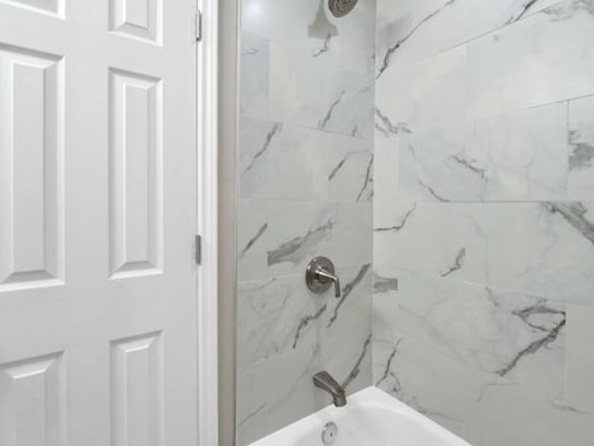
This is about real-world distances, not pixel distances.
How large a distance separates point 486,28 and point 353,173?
676 mm

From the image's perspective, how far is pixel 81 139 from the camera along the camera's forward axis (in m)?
0.91

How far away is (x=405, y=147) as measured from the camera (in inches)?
52.7

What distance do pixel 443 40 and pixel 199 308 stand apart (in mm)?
1309

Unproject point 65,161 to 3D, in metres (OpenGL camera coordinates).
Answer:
(-0.60, 0.16, -0.89)

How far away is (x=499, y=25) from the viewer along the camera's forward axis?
1.05 m

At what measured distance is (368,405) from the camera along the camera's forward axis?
135 centimetres

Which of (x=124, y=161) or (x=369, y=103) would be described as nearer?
(x=124, y=161)

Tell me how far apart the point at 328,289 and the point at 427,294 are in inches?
15.5

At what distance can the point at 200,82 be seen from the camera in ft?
3.53

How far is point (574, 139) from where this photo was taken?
88 cm

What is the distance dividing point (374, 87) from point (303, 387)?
1321mm

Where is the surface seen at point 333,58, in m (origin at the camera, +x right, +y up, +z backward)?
(0.16, 0.67, -1.35)

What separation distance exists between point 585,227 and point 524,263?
0.62ft

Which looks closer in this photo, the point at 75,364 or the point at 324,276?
the point at 75,364

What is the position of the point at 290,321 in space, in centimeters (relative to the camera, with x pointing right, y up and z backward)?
(-2, -38, -123)

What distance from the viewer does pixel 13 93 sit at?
0.84 metres

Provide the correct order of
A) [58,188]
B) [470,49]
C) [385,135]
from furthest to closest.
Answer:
[385,135], [470,49], [58,188]

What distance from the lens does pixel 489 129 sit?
1066 mm

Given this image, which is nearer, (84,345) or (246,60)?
(84,345)

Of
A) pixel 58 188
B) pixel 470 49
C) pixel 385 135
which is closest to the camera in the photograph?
pixel 58 188

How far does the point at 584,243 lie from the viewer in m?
0.86

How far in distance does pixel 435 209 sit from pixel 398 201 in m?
0.17
